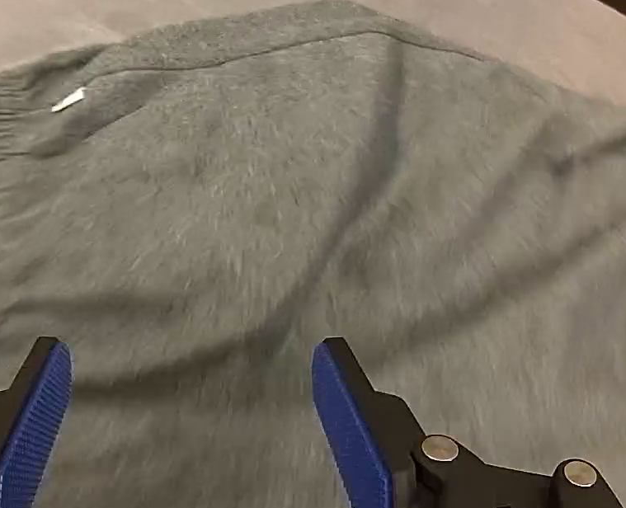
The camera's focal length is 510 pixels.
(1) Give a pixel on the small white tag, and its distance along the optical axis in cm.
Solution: (68, 101), 20.7 cm
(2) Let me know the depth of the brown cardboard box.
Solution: I can't answer that: there isn't a brown cardboard box in the photo.
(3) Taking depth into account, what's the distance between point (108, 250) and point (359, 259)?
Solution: Looks like 10.1 cm.
